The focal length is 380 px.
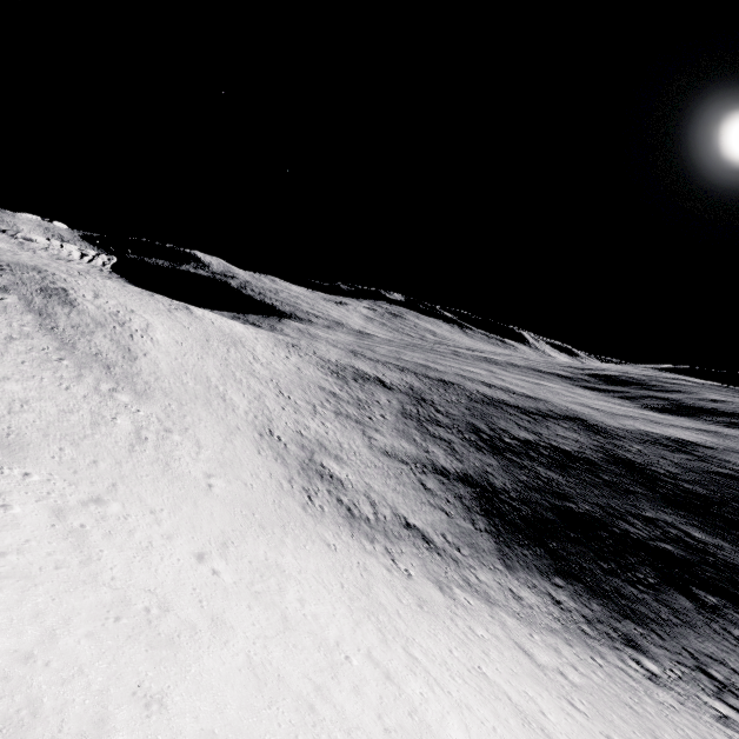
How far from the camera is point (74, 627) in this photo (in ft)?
30.1

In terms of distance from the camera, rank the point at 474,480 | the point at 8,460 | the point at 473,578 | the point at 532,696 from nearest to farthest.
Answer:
the point at 8,460 → the point at 532,696 → the point at 473,578 → the point at 474,480

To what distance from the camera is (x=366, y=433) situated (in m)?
47.2

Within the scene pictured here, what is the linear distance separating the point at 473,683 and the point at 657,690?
50.2 feet

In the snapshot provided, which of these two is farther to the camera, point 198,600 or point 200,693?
point 198,600

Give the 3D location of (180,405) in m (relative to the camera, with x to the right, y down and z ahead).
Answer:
(-15.38, 3.01, 30.63)

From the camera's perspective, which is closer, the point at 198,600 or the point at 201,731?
the point at 201,731

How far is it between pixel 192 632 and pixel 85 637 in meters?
3.07

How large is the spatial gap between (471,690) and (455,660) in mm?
2125

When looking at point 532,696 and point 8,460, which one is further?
point 532,696

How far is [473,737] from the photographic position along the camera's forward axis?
1318cm

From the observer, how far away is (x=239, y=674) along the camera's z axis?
1047 centimetres

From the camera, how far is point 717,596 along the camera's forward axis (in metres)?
33.0

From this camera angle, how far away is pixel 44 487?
47.6ft

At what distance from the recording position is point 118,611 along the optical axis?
34.6 ft

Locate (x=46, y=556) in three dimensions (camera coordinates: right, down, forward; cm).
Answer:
(-973, 565, 1128)

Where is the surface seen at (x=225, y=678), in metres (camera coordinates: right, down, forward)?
(-3.87, 8.32, 10.05)

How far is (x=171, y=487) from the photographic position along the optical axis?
20557 millimetres

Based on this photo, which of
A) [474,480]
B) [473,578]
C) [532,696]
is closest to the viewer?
[532,696]

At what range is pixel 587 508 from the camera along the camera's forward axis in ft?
145

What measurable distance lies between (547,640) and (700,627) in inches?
585

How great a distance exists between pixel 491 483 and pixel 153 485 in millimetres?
37971

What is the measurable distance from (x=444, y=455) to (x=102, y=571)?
41.9 metres
